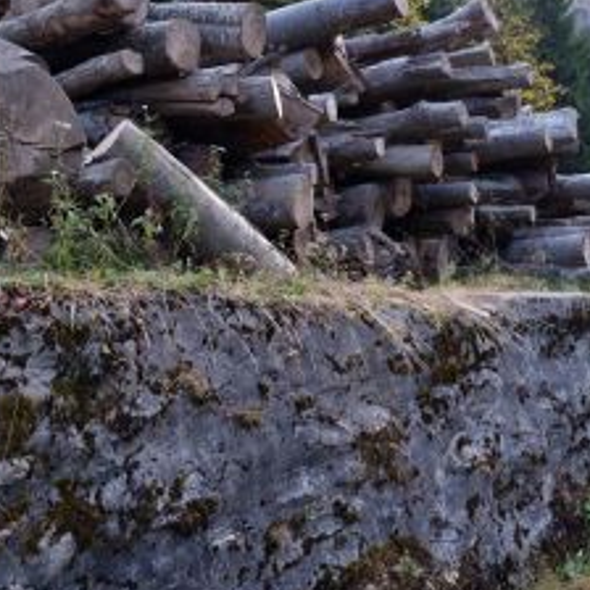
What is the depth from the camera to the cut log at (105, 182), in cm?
503.9
